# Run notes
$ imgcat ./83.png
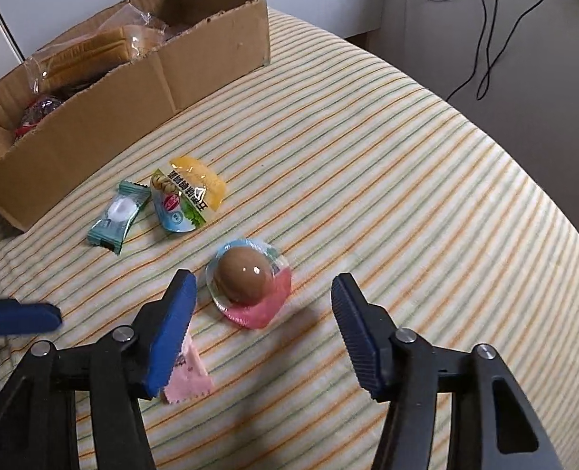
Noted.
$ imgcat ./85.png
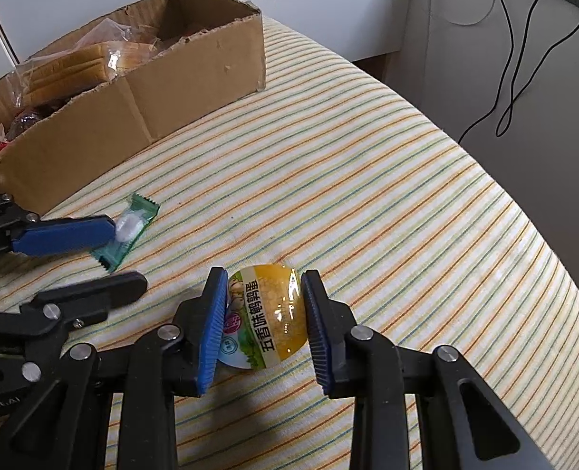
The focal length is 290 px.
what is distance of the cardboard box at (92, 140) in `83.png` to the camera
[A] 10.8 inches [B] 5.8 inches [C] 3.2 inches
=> [B] 5.8 inches
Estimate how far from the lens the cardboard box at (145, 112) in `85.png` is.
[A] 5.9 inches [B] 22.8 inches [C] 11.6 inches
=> [A] 5.9 inches
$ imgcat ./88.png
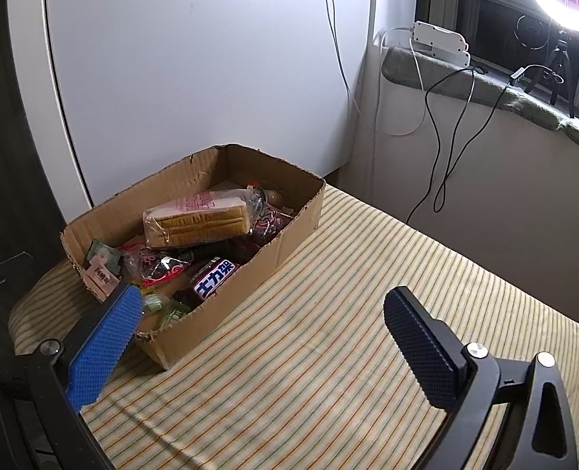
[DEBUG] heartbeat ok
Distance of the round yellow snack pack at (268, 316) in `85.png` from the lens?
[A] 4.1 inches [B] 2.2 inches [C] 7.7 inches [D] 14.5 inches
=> [A] 4.1 inches
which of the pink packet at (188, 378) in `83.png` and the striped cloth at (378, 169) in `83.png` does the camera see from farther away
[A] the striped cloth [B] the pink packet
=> [A] the striped cloth
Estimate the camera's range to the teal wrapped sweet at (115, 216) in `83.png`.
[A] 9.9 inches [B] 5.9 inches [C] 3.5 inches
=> [B] 5.9 inches
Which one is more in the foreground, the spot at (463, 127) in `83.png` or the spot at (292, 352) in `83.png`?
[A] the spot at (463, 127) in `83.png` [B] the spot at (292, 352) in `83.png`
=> [B] the spot at (292, 352) in `83.png`
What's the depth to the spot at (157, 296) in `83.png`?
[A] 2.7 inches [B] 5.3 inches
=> [B] 5.3 inches
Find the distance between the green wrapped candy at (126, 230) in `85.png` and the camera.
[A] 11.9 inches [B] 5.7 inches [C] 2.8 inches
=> [B] 5.7 inches
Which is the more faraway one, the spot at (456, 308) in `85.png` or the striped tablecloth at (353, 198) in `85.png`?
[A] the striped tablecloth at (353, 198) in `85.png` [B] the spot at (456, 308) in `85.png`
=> [A] the striped tablecloth at (353, 198) in `85.png`
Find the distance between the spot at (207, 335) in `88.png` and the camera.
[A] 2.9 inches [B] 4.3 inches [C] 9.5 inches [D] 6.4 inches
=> [C] 9.5 inches
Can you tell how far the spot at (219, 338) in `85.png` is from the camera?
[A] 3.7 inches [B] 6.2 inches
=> [A] 3.7 inches
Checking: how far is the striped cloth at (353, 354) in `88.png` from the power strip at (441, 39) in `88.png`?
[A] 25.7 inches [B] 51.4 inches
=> [A] 25.7 inches
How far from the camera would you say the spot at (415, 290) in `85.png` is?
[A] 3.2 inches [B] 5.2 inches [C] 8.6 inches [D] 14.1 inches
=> [B] 5.2 inches
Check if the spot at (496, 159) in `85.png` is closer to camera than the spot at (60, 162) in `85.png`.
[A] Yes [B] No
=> [B] No
